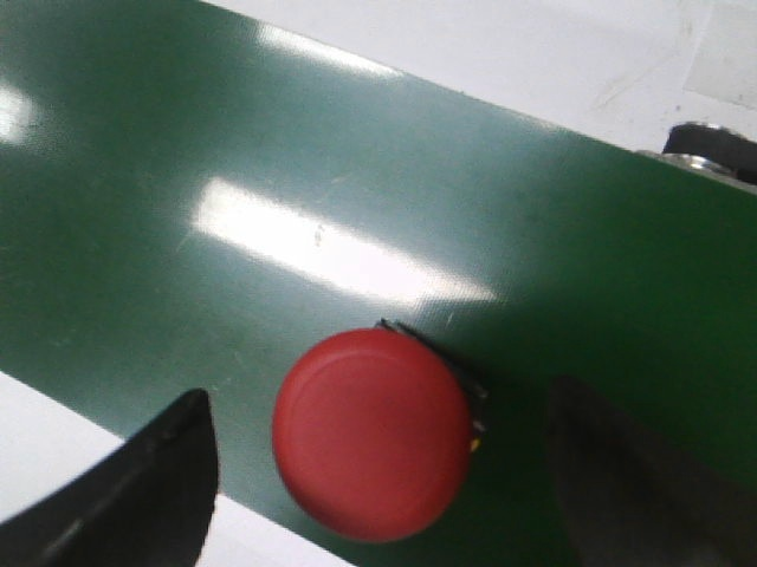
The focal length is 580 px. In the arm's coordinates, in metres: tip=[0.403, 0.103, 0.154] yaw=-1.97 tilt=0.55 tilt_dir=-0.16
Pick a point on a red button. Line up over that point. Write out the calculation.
Red button: at (371, 418)
Going straight down, the gripper lands at: (389, 429)
Offset right in the picture ≈ -0.003 m
Offset up in the picture ≈ 0.002 m
Picture right, in the arm's axes = (cos(yaw), sin(yaw)) = (cos(-1.97), sin(-1.97)) = (-0.389, -0.921)
Picture up, in the arm's axes = (-sin(yaw), cos(yaw)) = (0.921, -0.389)
Move = offset right × picture right + offset up × picture up = -0.003 × (-0.389, -0.921) + 0.002 × (0.921, -0.389) = (0.003, 0.002) m
Goal = tip + move = (0.403, 0.103) + (0.003, 0.002) = (0.406, 0.105) m
Distance to move = √(0.003² + 0.002²) = 0.004 m
Lined up before moving (within 0.02 m)? 0.004 < 0.02, so yes
